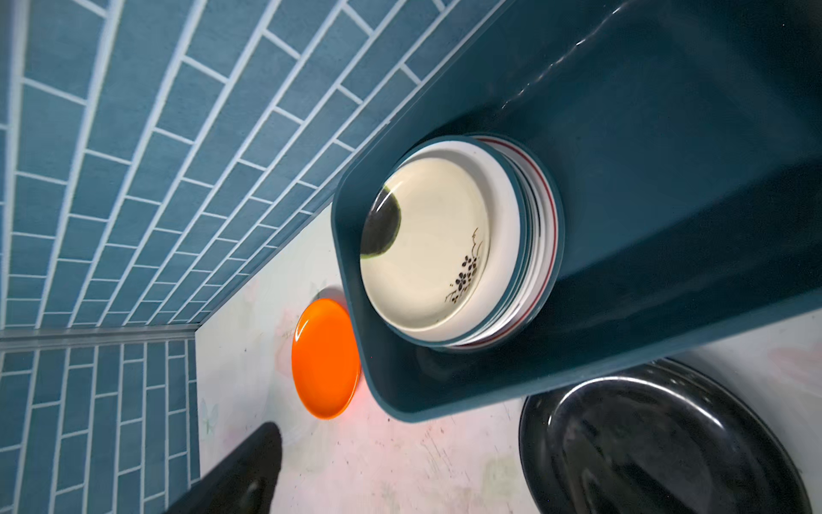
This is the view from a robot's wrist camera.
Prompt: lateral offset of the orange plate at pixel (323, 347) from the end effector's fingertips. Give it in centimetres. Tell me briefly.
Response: Estimate: 13.4 centimeters to the left.

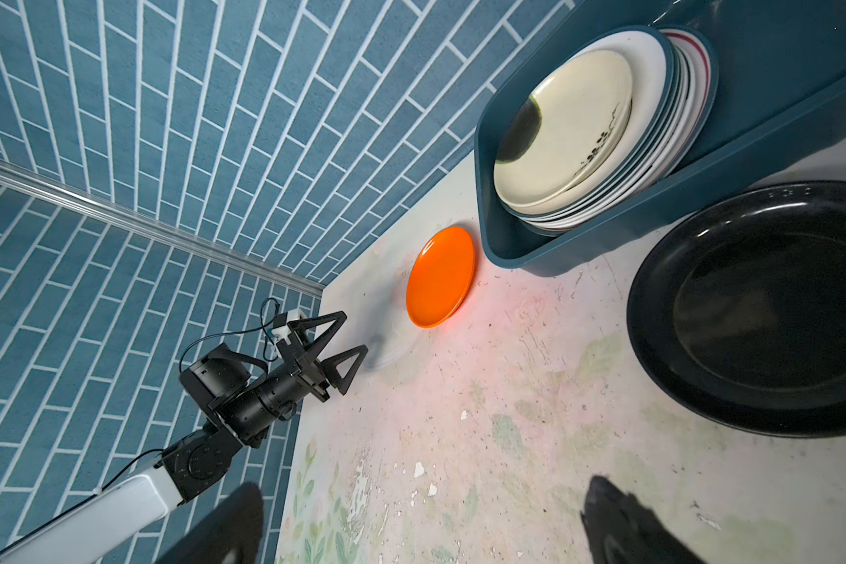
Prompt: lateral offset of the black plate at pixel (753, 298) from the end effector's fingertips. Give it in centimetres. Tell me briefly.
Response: Estimate: 22.5 centimeters to the right.

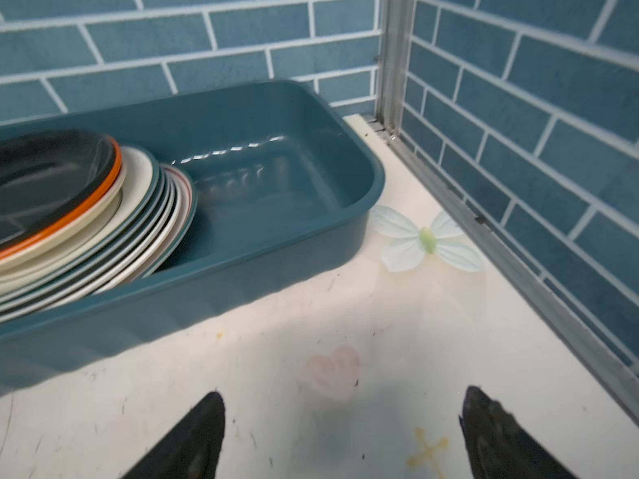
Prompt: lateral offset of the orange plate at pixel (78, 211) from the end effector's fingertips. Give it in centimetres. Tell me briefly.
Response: Estimate: 17.8 centimeters to the left.

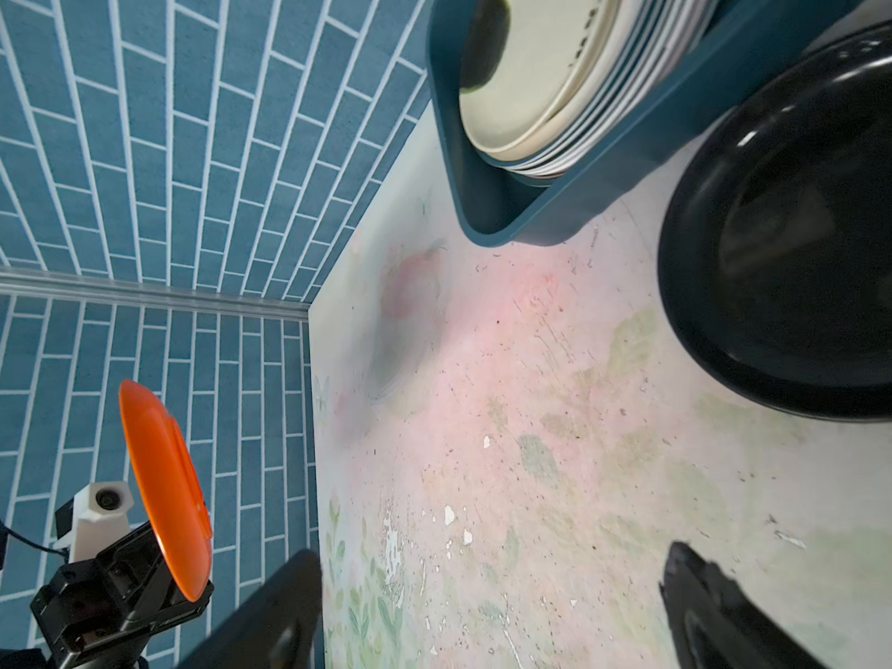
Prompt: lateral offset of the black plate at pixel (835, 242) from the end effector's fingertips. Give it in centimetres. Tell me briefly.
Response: Estimate: 15.7 centimeters to the right.

